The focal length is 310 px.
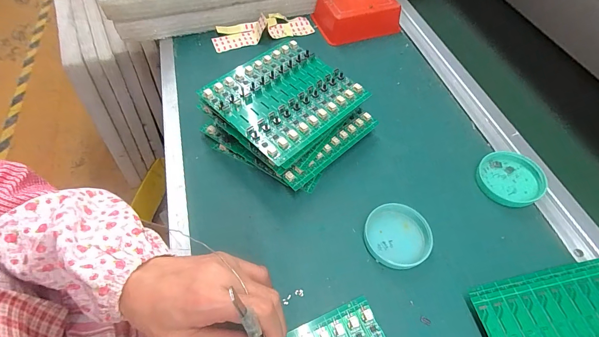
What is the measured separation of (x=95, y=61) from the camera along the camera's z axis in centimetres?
78.2

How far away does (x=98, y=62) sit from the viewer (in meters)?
0.781

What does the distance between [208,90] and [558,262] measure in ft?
1.298

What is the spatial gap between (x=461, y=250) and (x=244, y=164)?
25.0 centimetres

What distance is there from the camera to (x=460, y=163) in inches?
14.61

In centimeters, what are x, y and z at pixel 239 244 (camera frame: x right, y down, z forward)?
(-6.0, 7.6, 31.0)

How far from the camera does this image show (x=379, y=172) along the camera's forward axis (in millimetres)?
365

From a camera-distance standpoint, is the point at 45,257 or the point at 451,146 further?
the point at 451,146

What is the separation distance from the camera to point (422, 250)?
12.05 inches

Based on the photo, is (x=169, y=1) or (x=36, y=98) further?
(x=36, y=98)

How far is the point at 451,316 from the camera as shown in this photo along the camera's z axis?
275 millimetres

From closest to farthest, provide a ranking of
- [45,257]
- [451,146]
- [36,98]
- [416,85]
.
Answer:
1. [45,257]
2. [451,146]
3. [416,85]
4. [36,98]

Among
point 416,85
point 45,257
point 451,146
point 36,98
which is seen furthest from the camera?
point 36,98

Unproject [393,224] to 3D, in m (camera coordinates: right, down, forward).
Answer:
(0.098, 0.058, 0.322)

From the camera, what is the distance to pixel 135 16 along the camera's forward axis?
44.4 centimetres

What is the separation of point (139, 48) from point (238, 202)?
66.3 cm

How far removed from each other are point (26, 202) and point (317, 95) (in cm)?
28.7

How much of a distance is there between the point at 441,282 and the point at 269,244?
168 millimetres

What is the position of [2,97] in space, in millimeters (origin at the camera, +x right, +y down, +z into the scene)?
(-1482, -354, 1538)

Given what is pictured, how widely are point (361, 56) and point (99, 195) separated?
389 millimetres

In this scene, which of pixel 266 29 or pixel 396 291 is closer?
pixel 396 291

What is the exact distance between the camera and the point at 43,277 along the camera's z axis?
0.260 metres

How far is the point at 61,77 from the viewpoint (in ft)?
5.160
